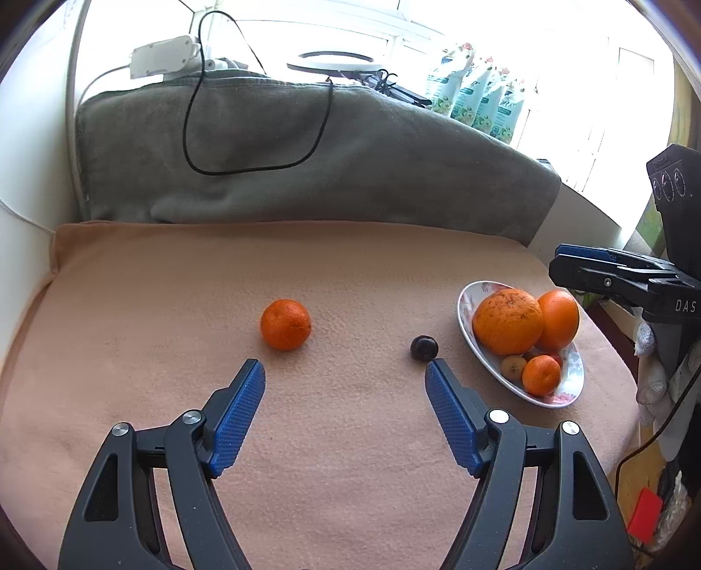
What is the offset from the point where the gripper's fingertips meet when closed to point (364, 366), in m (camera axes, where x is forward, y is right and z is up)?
(0.083, 0.016, -0.026)

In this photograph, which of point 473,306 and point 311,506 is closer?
point 311,506

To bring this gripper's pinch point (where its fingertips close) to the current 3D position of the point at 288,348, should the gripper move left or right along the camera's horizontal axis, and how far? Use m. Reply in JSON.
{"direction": "left", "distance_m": 0.044}

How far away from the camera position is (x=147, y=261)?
0.806ft

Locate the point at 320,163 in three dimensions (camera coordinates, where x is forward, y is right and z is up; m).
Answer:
(0.286, -0.028, 0.147)

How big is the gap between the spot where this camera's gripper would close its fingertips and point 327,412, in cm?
6.9

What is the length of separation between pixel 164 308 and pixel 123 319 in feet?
0.15

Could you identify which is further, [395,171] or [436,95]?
[436,95]

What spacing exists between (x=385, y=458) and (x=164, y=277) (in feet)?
0.86

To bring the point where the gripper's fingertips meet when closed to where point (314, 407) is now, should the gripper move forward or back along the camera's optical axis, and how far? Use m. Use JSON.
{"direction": "forward", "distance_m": 0.047}

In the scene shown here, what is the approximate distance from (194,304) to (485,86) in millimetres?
658

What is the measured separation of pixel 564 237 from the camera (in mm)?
530

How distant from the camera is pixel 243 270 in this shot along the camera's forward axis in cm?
26.9

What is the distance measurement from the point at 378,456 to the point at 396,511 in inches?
1.65

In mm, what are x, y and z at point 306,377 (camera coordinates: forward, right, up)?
(196, -29, -65)

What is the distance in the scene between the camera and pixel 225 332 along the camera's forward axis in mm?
209

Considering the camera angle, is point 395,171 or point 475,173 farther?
point 475,173

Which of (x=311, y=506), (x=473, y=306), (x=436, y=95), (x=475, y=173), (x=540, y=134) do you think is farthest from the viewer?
(x=540, y=134)

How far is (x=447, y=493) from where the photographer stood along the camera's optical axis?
13.5 centimetres

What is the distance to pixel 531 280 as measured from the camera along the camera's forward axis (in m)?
0.39

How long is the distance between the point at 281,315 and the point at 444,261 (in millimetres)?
256

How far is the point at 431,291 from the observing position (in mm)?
309

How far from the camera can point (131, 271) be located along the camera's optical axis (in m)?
0.23

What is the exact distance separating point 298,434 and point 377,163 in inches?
11.69

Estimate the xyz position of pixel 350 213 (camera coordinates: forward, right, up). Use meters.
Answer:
(0.342, 0.007, 0.102)

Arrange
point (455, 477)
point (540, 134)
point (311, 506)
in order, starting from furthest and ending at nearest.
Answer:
point (540, 134) > point (455, 477) > point (311, 506)

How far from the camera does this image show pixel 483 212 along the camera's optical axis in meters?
0.41
